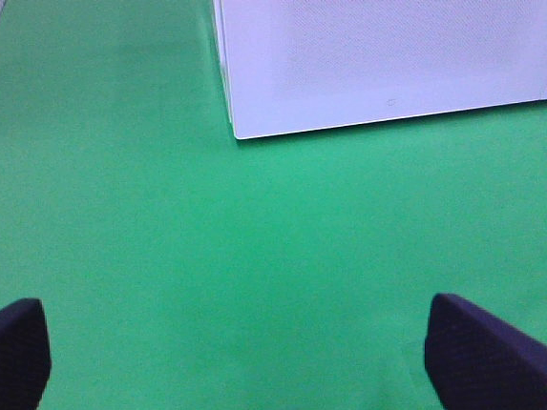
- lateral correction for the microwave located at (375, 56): right
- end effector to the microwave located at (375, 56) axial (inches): 16
